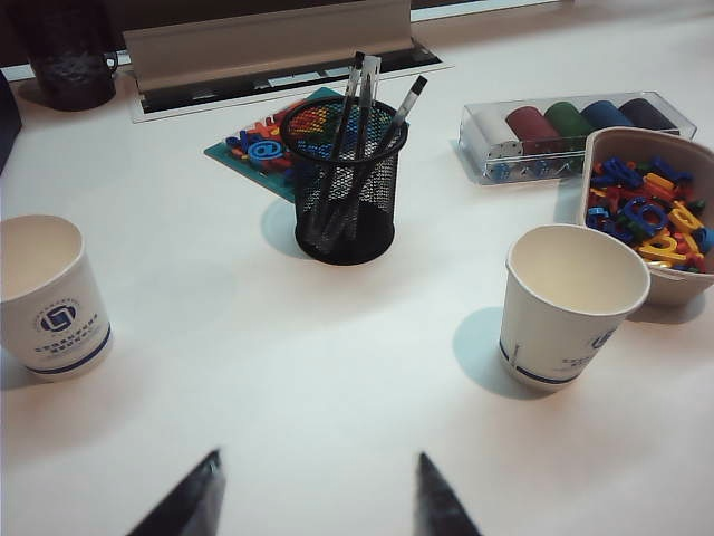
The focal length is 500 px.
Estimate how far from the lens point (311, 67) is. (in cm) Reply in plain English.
Along the camera's viewing axis, point (311, 67) is 66 cm out.
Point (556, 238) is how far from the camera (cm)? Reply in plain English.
In camera coordinates, point (556, 238) has a depth of 31 cm.
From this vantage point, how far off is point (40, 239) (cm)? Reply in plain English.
The camera sees point (40, 239) at a depth of 31 cm.
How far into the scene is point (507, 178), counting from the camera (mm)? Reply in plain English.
Along the camera's viewing axis, point (507, 178) is 478 mm out.
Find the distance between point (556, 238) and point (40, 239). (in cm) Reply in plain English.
The vector from point (556, 238) to point (40, 239) has a length of 31 cm.
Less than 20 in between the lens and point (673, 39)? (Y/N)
N
